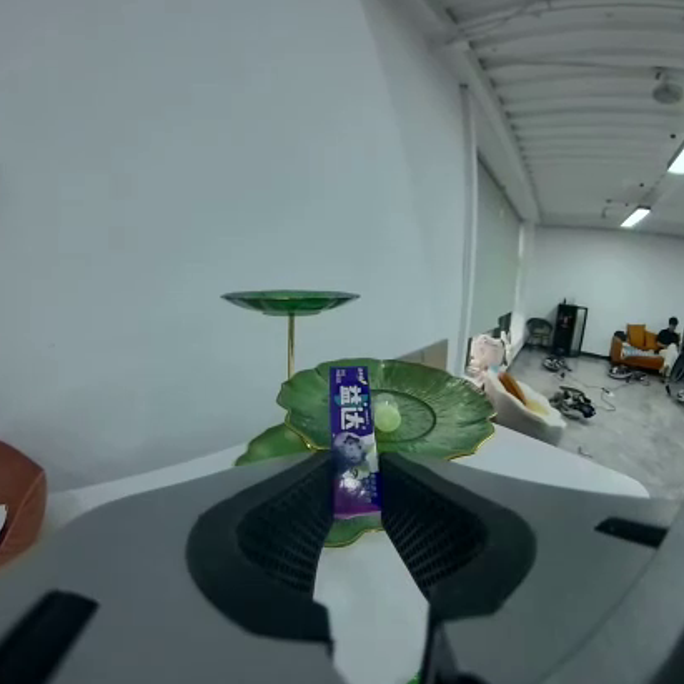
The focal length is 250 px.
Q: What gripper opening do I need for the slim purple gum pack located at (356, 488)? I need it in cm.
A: 2.0 cm
